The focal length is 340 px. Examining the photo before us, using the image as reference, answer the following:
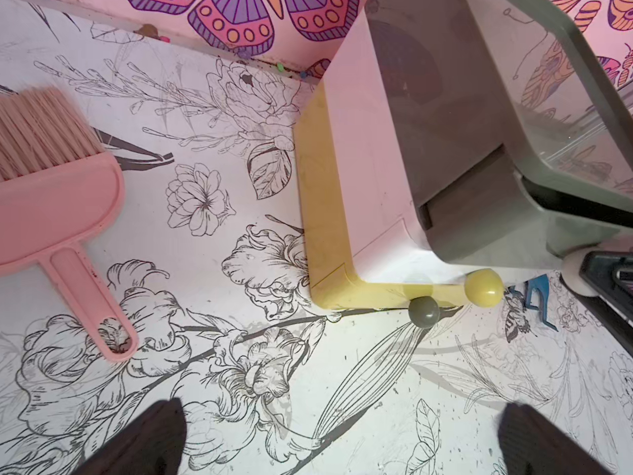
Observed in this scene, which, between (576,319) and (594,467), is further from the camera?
(576,319)

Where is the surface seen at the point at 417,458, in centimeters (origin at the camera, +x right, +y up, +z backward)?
(8.9, -17.8, -29.2)

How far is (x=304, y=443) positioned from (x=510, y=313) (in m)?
0.307

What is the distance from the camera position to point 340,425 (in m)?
0.275

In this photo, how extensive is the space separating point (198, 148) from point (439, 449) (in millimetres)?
336

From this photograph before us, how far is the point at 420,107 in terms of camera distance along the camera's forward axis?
195mm

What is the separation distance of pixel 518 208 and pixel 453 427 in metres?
0.256

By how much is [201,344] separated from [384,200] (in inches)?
6.39

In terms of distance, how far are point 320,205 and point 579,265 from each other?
194 millimetres

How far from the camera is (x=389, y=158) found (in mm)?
218

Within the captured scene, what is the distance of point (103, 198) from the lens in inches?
10.30

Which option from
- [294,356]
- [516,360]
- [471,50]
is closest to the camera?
[471,50]

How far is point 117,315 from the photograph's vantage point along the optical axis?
23.5 centimetres

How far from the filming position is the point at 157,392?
235mm

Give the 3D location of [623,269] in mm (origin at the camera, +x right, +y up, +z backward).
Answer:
(169, -16, -173)

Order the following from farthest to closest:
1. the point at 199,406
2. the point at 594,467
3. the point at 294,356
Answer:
the point at 294,356, the point at 199,406, the point at 594,467

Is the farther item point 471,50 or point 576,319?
point 576,319

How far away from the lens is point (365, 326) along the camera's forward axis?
0.320m

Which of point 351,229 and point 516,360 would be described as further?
point 516,360

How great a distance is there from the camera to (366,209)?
0.239 m

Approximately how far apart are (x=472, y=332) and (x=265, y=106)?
331 millimetres

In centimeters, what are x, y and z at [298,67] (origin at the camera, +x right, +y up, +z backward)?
(-2.2, 20.7, -44.1)

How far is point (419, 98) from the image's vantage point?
197mm
